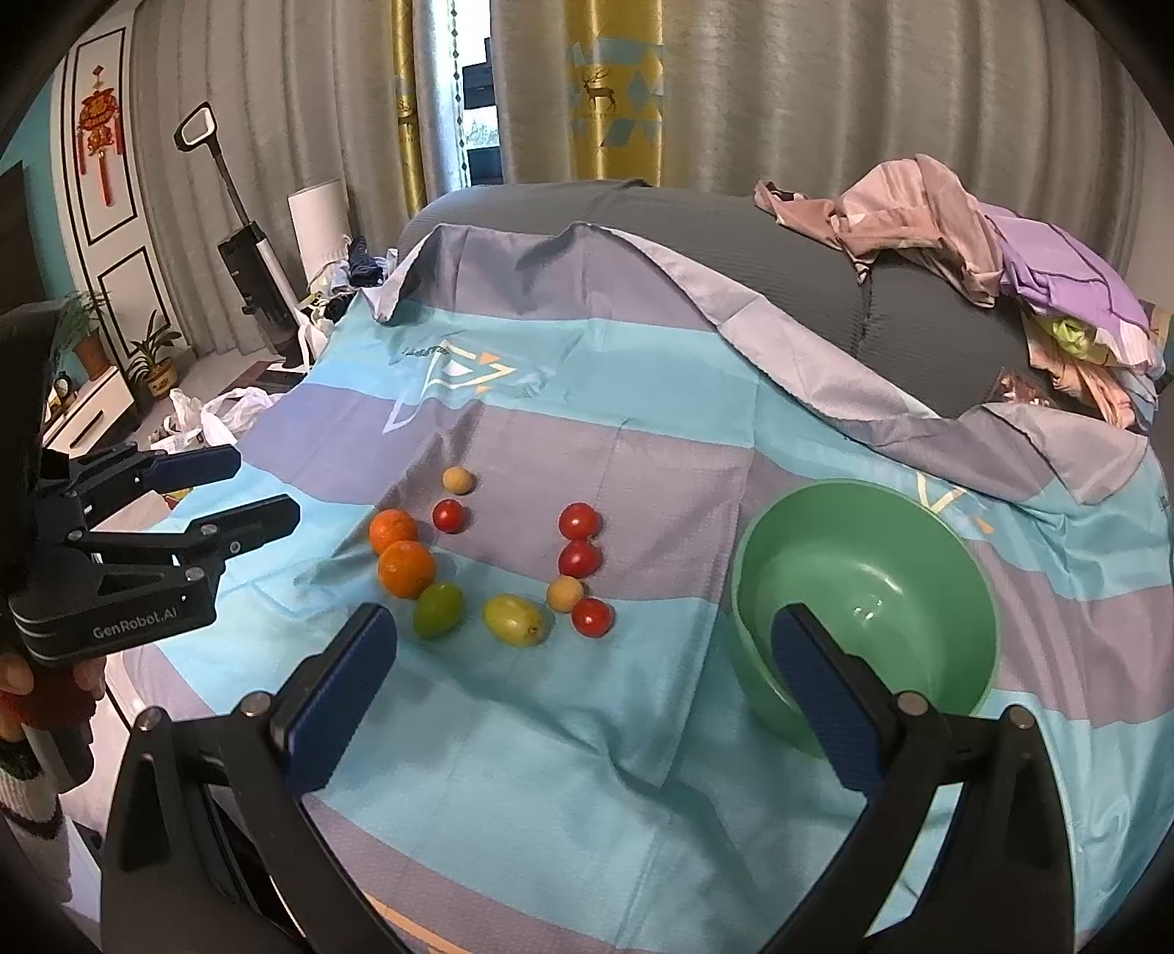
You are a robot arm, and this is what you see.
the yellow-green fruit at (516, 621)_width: 46 millimetres
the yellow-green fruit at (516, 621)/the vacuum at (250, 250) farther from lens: the vacuum
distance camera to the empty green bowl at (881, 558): 302 millimetres
